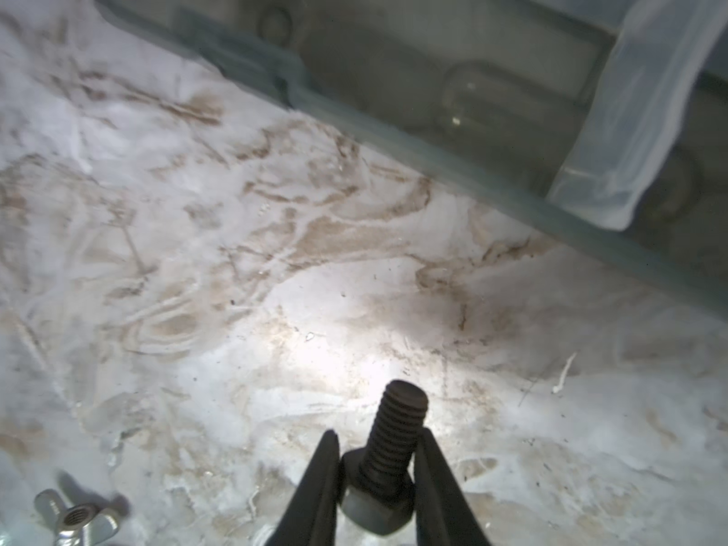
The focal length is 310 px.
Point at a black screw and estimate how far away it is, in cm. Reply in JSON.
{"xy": [397, 427], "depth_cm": 8.1}
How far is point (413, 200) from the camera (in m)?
0.126
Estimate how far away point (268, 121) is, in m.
0.133
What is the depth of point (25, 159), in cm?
16.0
